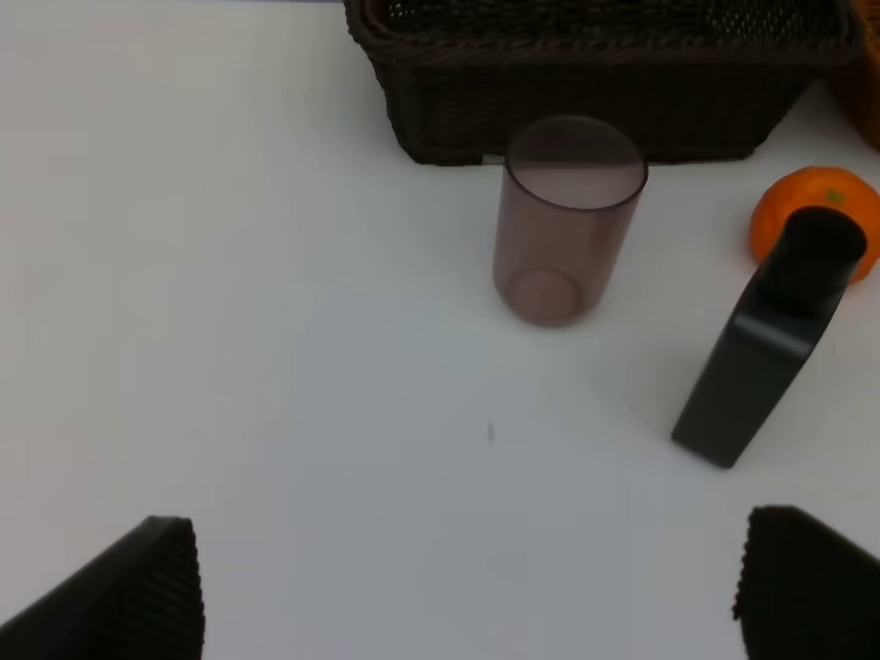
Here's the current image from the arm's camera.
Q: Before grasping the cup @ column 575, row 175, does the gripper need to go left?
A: no
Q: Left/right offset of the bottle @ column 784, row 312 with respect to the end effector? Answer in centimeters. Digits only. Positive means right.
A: 13.3
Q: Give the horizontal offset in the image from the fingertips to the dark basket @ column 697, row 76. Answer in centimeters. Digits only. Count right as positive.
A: 13.6
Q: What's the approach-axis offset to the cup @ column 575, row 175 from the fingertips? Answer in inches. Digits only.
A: 11.9
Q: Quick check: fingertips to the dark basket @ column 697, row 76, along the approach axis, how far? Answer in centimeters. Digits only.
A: 37.7
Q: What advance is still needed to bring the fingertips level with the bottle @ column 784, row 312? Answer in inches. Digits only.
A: 8.3
